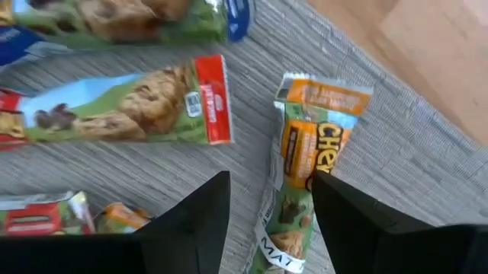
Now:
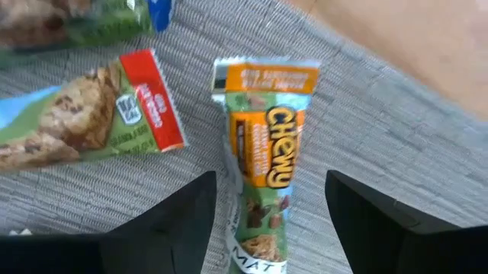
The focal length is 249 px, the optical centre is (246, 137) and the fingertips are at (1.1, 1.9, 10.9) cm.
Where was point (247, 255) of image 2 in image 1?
[274, 246]
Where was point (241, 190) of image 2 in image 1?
[279, 188]
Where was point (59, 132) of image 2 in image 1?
[135, 114]
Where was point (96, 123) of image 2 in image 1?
[166, 112]
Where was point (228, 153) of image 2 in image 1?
[275, 154]
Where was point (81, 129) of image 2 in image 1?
[153, 115]
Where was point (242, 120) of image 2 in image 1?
[295, 128]
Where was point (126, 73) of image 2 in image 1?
[197, 73]
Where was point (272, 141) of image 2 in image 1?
[318, 150]
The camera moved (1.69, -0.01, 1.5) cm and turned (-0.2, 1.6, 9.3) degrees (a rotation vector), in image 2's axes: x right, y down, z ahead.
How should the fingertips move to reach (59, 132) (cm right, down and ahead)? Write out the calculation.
Match in image 1: (135, 114)
Lens distortion: small
Without the rotation = (135, 114) rotated by (0.2, -1.6, -9.3) degrees = (124, 132)
Parallax in x = 124 - 59 = 65 px
Pixels from centre = 124 - 246 = -122 px
Depth = (focal length · move right - pixels from centre · move ahead) / parallax = (249 · 1.69 - (-122) · 1.5) / 65 = (420.81 - (-183)) / 65 = 603.81 / 65 = 9.3 cm
Right of the camera = (x - centre x) · depth / focal length = (59 - 246) · 9.3 / 249 = -7.0 cm
Down from the camera = (y - centre y) · depth / focal length = (132 - 137) · 9.3 / 249 = -0.2 cm
Offset = (right, down, depth) - fingertips = (-7.0, -0.2, 9.3) - (1.1, 1.9, 10.9) = (-8.1, -2.1, -1.6) cm
Between the fingers? no
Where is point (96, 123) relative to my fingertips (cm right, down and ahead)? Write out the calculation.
Match in image 1: (166, 112)
Lens distortion: small
Without the rotation = (166, 112) rotated by (0.2, -1.6, -9.3) degrees = (155, 125)
Parallax in x = 155 - 96 = 59 px
Pixels from centre = 155 - 246 = -91 px
Depth = (focal length · move right - pixels from centre · move ahead) / parallax = (249 · 1.69 - (-91) · 1.5) / 59 = (420.81 - (-136.5)) / 59 = 557.31 / 59 = 9.4 cm
Right of the camera = (x - centre x) · depth / focal length = (96 - 246) · 9.4 / 249 = -5.7 cm
Down from the camera = (y - centre y) · depth / focal length = (123 - 137) · 9.4 / 249 = -0.5 cm
Offset = (right, down, depth) - fingertips = (-5.7, -0.5, 9.4) - (1.1, 1.9, 10.9) = (-6.8, -2.4, -1.5) cm
Between the fingers? no
